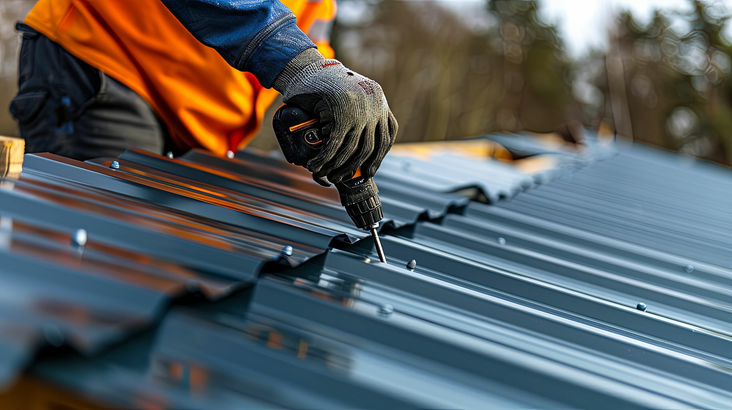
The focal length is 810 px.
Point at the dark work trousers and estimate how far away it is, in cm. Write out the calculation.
Position in the image: (79, 106)
Opposite edges: (19, 72), (177, 151)
Size in pixels = sqrt((177 - 19)**2 + (151 - 72)**2) = 177 px
True size ~ 30.7 cm
Depth = focal length * true size / size in pixels = 810 * 30.7 / 177 = 140.5 cm
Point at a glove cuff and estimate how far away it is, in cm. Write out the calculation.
Position in the image: (296, 67)
Opposite edges: (273, 88), (317, 49)
Size in pixels = sqrt((317 - 273)**2 + (88 - 49)**2) = 59 px
True size ~ 7.9 cm
Depth = focal length * true size / size in pixels = 810 * 7.9 / 59 = 108.5 cm
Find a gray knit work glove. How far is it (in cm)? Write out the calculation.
Position in the image: (340, 115)
Opposite edges: (302, 53), (375, 172)
Size in pixels = sqrt((375 - 302)**2 + (172 - 53)**2) = 140 px
True size ~ 18.3 cm
Depth = focal length * true size / size in pixels = 810 * 18.3 / 140 = 105.9 cm
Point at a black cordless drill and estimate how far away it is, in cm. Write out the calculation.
Position in the image: (307, 146)
Opposite edges: (278, 108), (385, 262)
Size in pixels = sqrt((385 - 278)**2 + (262 - 108)**2) = 188 px
True size ~ 24.4 cm
Depth = focal length * true size / size in pixels = 810 * 24.4 / 188 = 105.1 cm
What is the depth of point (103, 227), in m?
0.896
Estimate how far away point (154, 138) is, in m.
1.479
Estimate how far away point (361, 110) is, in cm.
104.2
